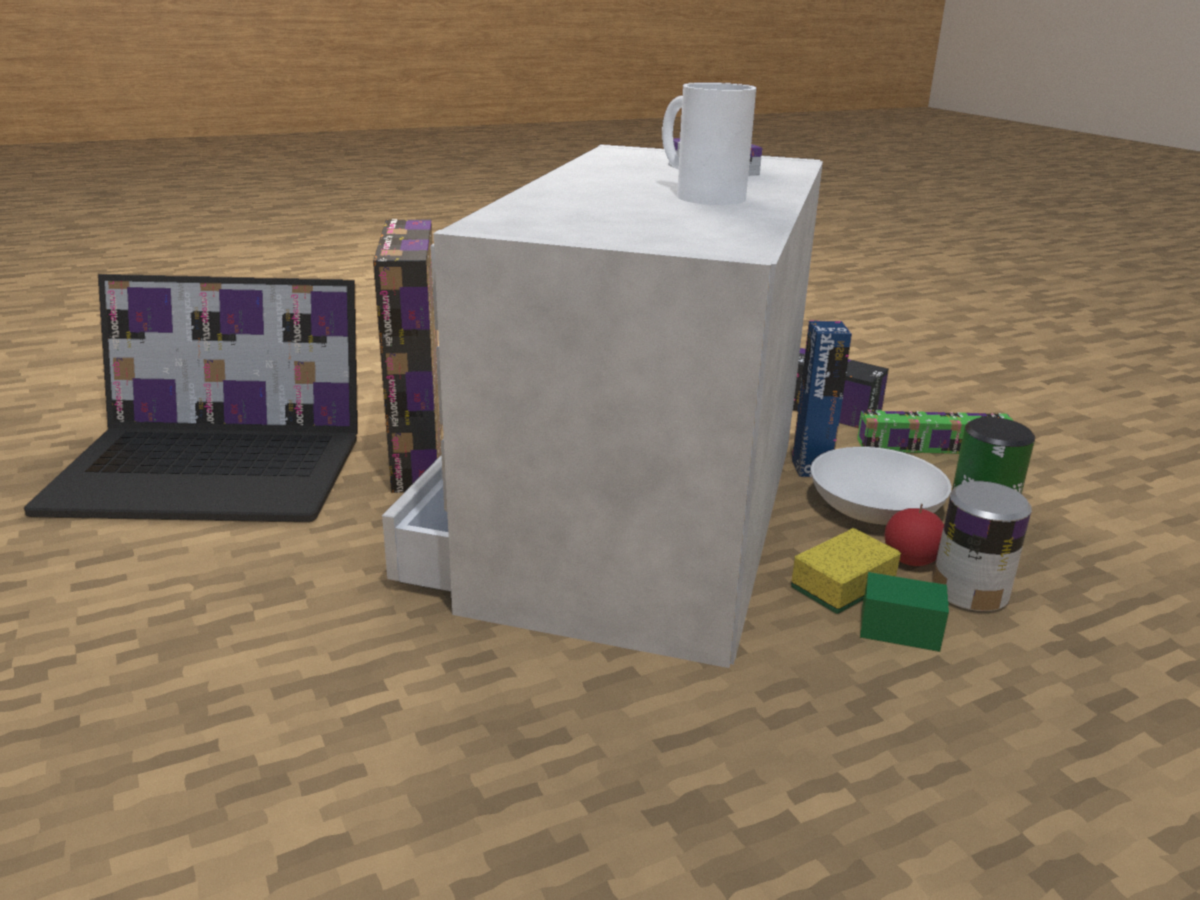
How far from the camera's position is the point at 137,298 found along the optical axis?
1.228 meters

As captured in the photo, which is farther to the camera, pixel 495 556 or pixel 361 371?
pixel 361 371

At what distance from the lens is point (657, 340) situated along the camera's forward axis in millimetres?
755

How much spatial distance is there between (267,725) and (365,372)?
781 mm

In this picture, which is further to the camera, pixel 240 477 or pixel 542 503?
pixel 240 477

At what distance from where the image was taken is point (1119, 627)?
936mm

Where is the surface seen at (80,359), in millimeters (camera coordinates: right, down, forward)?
(-803, -140, 1503)

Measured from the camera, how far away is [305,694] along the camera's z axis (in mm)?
821

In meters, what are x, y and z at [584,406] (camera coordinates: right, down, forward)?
(-0.013, -0.036, 0.796)

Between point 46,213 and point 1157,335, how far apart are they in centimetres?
245.9

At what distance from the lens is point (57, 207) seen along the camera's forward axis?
2.435 metres

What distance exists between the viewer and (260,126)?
358.6 cm

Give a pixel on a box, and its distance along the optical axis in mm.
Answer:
(820, 392), 1155 mm

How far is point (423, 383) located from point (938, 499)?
0.599 m

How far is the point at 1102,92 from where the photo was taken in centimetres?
410.6

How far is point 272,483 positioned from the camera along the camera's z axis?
3.711ft

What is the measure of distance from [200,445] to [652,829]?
2.606 ft

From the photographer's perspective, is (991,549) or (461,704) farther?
(991,549)
